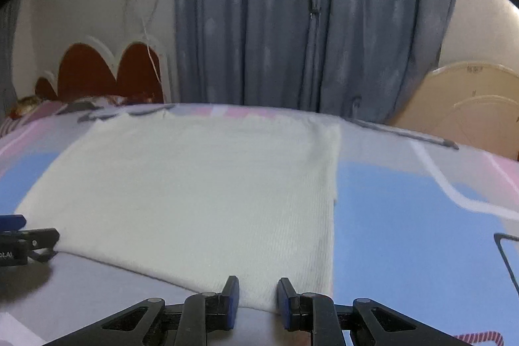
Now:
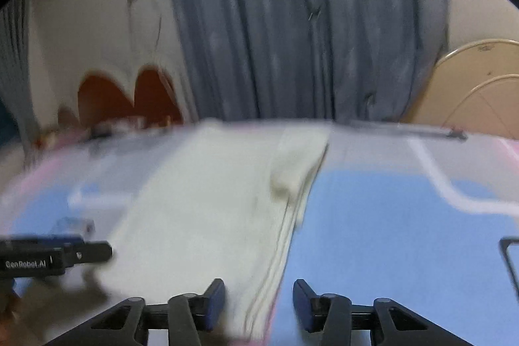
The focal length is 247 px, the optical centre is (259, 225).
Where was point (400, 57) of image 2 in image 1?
[390, 67]
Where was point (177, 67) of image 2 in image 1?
[167, 49]
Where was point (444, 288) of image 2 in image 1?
[461, 266]
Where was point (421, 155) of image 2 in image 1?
[424, 158]
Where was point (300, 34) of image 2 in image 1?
[296, 32]
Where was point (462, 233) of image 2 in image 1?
[467, 225]
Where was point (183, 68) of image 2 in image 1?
[173, 51]
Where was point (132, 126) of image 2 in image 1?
[112, 105]
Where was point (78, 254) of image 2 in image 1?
moved
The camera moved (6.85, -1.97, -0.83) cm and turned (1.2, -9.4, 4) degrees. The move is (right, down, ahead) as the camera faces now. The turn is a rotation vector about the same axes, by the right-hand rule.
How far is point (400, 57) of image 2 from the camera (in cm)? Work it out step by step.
Same point in image 1: (390, 67)
Lens distortion: too large to triangulate
Estimated depth ≈ 77.3 cm
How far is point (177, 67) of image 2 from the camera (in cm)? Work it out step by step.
Same point in image 1: (167, 49)
Lens distortion: too large to triangulate
Estimated depth ≈ 115.3 cm
